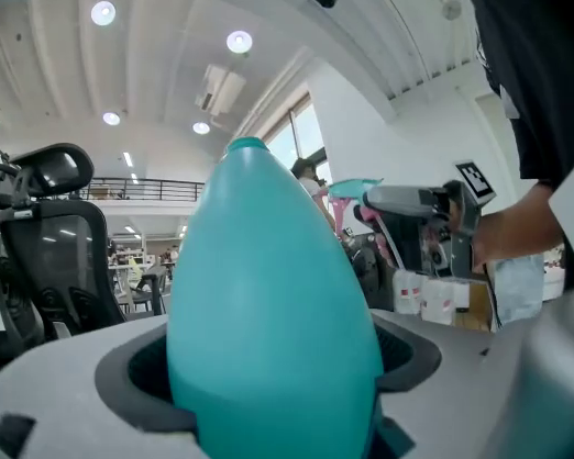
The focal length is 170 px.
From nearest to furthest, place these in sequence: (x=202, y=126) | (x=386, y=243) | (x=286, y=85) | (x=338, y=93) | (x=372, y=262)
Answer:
(x=386, y=243)
(x=372, y=262)
(x=338, y=93)
(x=286, y=85)
(x=202, y=126)

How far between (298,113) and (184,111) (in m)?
3.676

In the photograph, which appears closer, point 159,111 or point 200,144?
point 159,111

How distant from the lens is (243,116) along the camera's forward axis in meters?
4.660

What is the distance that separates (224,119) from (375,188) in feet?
19.614

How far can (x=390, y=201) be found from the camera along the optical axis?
0.561ft

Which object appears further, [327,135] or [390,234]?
[327,135]

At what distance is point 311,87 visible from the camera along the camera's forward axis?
2.967 metres

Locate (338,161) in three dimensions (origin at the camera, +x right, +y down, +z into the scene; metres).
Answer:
(0.881, -1.157, 2.688)

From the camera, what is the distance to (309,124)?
3572 mm

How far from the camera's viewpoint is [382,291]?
1.573 metres

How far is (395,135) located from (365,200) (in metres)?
2.579

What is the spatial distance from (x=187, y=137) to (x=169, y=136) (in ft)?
2.075

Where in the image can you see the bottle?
(269,336)

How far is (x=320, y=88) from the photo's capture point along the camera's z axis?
280.0 cm

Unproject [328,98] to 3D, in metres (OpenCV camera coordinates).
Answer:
(0.819, -2.524, 2.687)

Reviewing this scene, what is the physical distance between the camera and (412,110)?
5.456ft

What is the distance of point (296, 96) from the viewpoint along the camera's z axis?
3.506 meters
